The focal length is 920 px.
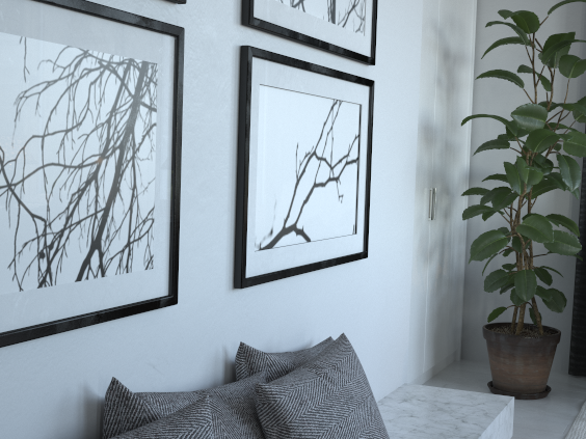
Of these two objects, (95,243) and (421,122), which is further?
(421,122)

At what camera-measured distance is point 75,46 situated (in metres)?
1.46

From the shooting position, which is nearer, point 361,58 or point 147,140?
point 147,140

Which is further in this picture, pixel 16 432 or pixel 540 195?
pixel 540 195

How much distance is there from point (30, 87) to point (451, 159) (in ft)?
9.23

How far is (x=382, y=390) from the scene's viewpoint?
9.78 feet

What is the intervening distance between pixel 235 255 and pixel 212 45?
0.45 meters

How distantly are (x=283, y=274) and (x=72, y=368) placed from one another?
2.45 ft

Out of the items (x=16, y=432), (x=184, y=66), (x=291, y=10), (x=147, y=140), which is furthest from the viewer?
(x=291, y=10)

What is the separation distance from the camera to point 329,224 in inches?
96.2

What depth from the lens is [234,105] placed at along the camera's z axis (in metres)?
1.97

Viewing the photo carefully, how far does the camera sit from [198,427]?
4.93ft

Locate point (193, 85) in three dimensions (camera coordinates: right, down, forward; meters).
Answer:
(-0.19, -0.26, 1.82)

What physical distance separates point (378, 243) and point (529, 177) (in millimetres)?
783

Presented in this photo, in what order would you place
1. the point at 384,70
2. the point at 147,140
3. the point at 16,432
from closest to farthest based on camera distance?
the point at 16,432 < the point at 147,140 < the point at 384,70

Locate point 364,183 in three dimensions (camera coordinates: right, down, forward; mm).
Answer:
(207, -105, 2660)

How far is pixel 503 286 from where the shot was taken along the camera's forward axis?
3.72m

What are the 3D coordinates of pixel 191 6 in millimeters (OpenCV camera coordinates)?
(-194, -410, 1793)

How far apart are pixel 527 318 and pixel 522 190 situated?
39.1 inches

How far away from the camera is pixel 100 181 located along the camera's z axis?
154 cm

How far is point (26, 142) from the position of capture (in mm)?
1378

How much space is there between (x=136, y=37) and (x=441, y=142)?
2.38 metres

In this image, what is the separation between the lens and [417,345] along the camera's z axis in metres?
3.67
